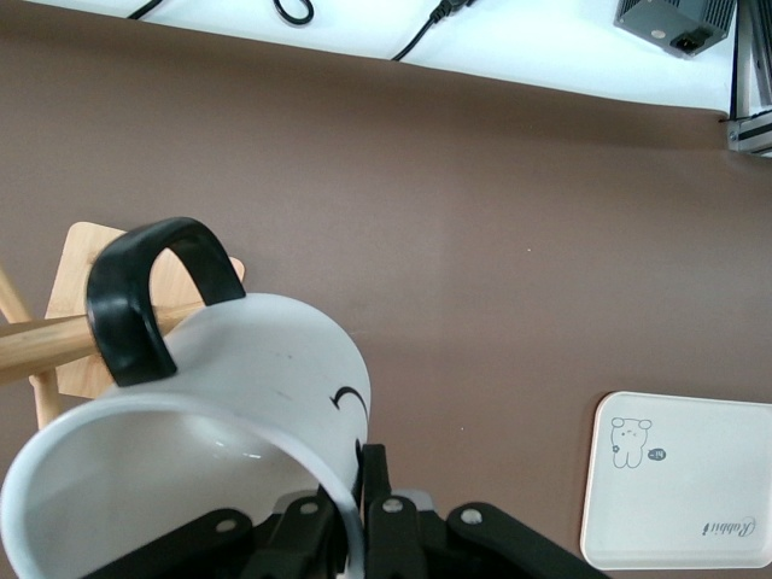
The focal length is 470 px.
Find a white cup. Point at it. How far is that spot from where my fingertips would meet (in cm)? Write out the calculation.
Where the fingertips would meet: pixel (360, 470), depth ≈ 16.4 cm
White cup: pixel (258, 421), depth ≈ 11.0 cm
Forward = object depth - fingertip depth = 11.0 - 16.4 = -5.4 cm
Right of the fingertips ≈ -2.1 cm
Down from the fingertips ≈ -3.2 cm
Distance = √(forward² + right² + down²) = √((-5.4)² + (-2.1)² + (-3.2)²) = 6.6 cm
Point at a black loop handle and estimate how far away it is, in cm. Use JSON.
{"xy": [122, 316], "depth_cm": 10.7}
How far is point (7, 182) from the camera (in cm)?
42.4
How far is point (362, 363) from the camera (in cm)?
18.1
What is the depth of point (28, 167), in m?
0.427
